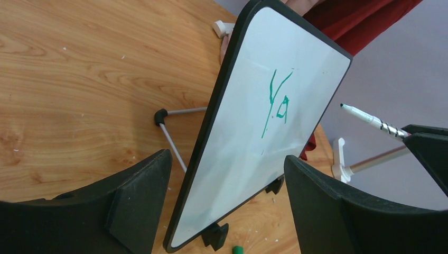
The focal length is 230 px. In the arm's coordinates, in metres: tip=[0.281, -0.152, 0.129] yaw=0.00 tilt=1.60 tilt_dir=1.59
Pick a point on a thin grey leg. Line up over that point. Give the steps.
Thin grey leg: pixel (162, 125)
Where the gripper would land: (203, 172)
Gap right in the picture ≈ -0.004 m
Gap up in the picture ≈ 0.102 m
Picture right, in the arm's axes = (cos(yaw), sin(yaw)) = (cos(0.00), sin(0.00)) = (1.000, 0.000)
Picture up, in the arm's axes = (-sin(yaw), cos(yaw)) = (0.000, 1.000)
Move = gap right × picture right + gap up × picture up = -0.004 × (1.000, 0.000) + 0.102 × (0.000, 1.000) = (-0.004, 0.102) m
New position = tip + move = (0.281, -0.152) + (-0.004, 0.102) = (0.277, -0.050) m
Length of the move = √((-0.004)² + 0.102²) = 0.102 m
Lined up to begin with (within 0.02 m)? 0.102 ≥ 0.02, so no
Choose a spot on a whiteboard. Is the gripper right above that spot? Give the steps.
Whiteboard: pixel (290, 63)
Where the gripper would land: (203, 172)
Gap right in the picture ≈ 0.025 m
Gap up in the picture ≈ 0.082 m
Picture right, in the arm's axes = (cos(yaw), sin(yaw)) = (cos(0.00), sin(0.00)) = (1.000, 0.000)
Picture up, in the arm's axes = (-sin(yaw), cos(yaw)) = (0.000, 1.000)
Move = gap right × picture right + gap up × picture up = 0.025 × (1.000, 0.000) + 0.082 × (0.000, 1.000) = (0.025, 0.082) m
New position = tip + move = (0.281, -0.152) + (0.025, 0.082) = (0.306, -0.070) m
Length of the move = √(0.025² + 0.082²) = 0.086 m
Lined up (within 0.02 m)? 0.086 ≥ 0.02, so no
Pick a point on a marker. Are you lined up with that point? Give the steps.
Marker: pixel (372, 120)
Where the gripper would land: (203, 172)
Gap right in the picture ≈ 0.115 m
Gap up in the picture ≈ 0.061 m
Picture right, in the arm's axes = (cos(yaw), sin(yaw)) = (cos(0.00), sin(0.00)) = (1.000, 0.000)
Picture up, in the arm's axes = (-sin(yaw), cos(yaw)) = (0.000, 1.000)
Move = gap right × picture right + gap up × picture up = 0.115 × (1.000, 0.000) + 0.061 × (0.000, 1.000) = (0.115, 0.061) m
New position = tip + move = (0.281, -0.152) + (0.115, 0.061) = (0.396, -0.091) m
Length of the move = √(0.115² + 0.061²) = 0.130 m
Lined up (within 0.02 m)? 0.130 ≥ 0.02, so no
